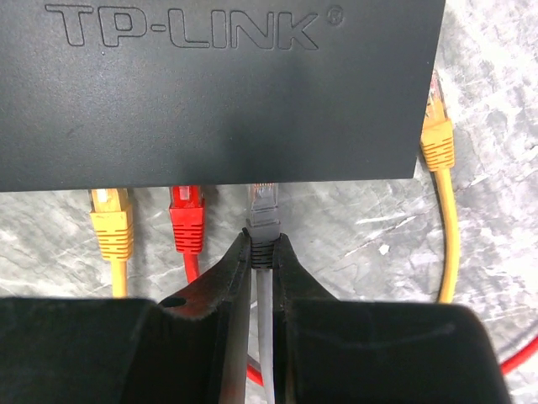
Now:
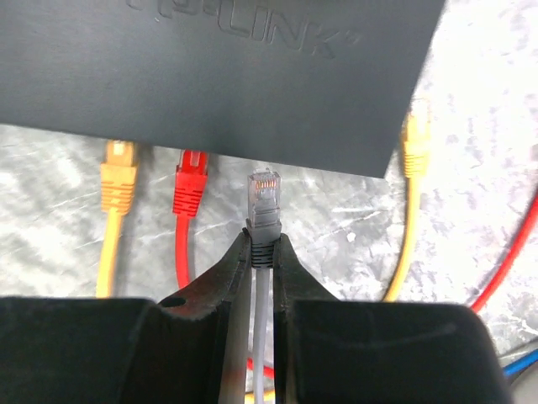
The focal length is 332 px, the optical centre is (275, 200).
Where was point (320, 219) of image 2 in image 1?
[343, 234]
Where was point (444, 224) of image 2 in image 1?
[501, 220]
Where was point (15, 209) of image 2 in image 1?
[22, 263]
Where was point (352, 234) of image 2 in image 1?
[385, 246]
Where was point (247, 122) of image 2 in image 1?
[224, 145]
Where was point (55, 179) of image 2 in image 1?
[52, 230]
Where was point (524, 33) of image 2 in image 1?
out of view
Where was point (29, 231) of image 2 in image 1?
[40, 283]
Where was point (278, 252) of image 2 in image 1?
on the gripper
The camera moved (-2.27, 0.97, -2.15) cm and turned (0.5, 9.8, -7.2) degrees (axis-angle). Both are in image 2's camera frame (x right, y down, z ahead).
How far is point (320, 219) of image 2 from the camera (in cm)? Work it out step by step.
In image 1: (343, 234)
Lens distortion: small
With the camera's turn undone = (343, 234) rotated by (-0.5, -9.8, 7.2) degrees = (281, 241)
Parallax in x = 281 - 320 = -39 px
Pixels from centre = 281 - 275 = 6 px
Depth = (focal length · move right - pixels from centre · move ahead) / parallax = (332 · (-2.27) - 6 · (-2.15)) / (-39) = (-753.64 - (-12.9)) / (-39) = -740.74 / (-39) = 19.0 cm
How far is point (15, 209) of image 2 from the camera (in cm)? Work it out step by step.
In image 1: (22, 263)
Lens distortion: small
With the camera's turn undone = (22, 263) rotated by (-0.5, -9.8, 7.2) degrees = (-90, 235)
Parallax in x = -90 - 15 = -105 px
Pixels from centre = -90 - 275 = -365 px
Depth = (focal length · move right - pixels from centre · move ahead) / parallax = (332 · (-2.27) - (-365) · (-2.15)) / (-105) = (-753.64 - 784.75) / (-105) = -1538.39 / (-105) = 14.7 cm
